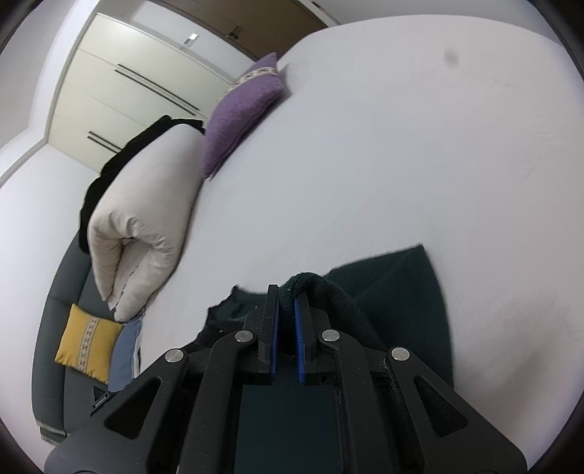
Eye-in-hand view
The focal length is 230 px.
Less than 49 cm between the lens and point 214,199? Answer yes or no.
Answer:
No.
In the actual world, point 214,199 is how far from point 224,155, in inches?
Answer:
Approx. 7.1 in.
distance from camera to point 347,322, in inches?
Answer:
Approx. 4.5 in.
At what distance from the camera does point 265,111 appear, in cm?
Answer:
Approx. 64.2 cm.
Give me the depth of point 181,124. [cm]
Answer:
Approx. 107.1 cm.
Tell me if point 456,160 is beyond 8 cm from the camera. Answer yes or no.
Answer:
Yes.
